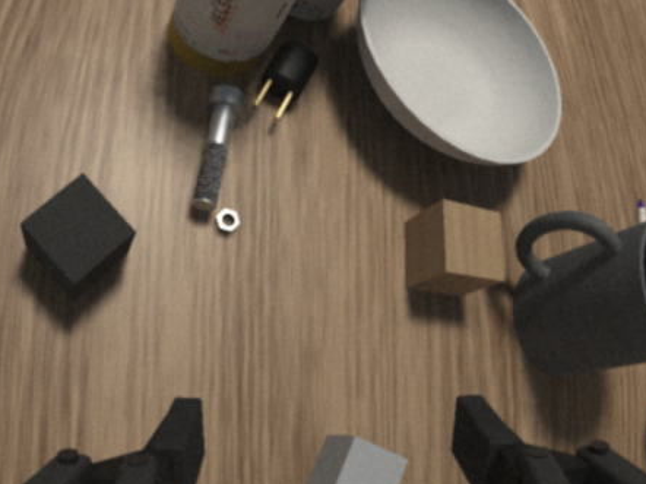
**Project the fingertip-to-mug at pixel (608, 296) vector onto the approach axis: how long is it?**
11.7 centimeters

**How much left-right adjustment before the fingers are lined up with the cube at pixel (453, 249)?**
right 6.9 centimeters

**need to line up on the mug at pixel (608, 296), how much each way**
right 14.8 centimeters, up 0.7 centimeters

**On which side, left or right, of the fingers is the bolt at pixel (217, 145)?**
left

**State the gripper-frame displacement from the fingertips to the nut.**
left 3.9 centimeters, up 4.3 centimeters, forward 13.8 centimeters

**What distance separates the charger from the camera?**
29.1 centimeters

